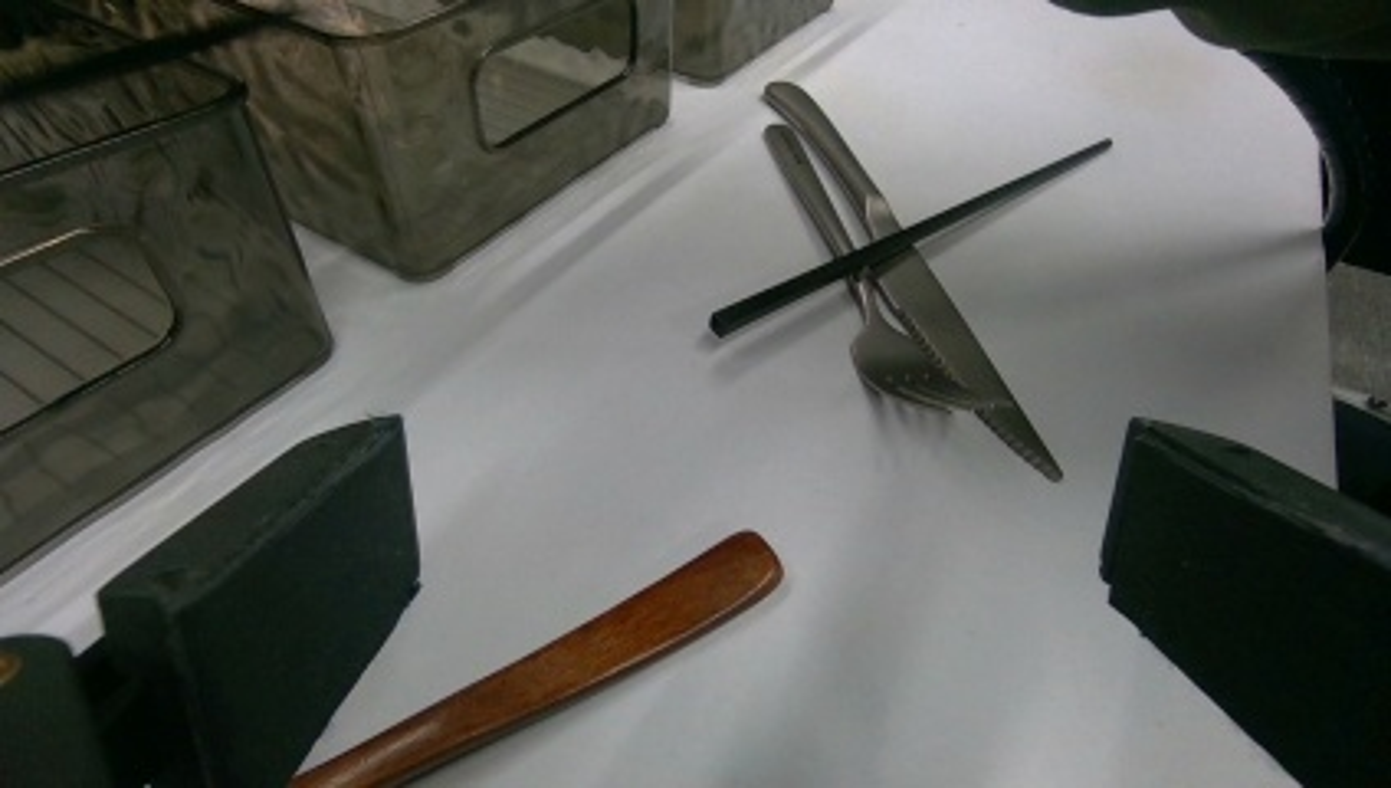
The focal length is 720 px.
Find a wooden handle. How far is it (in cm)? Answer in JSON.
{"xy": [703, 595], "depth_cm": 15.8}
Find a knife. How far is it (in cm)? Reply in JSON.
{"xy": [923, 310], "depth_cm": 23.2}
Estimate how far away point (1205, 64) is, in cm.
39.3
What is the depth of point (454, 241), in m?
0.231
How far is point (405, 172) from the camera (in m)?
0.204
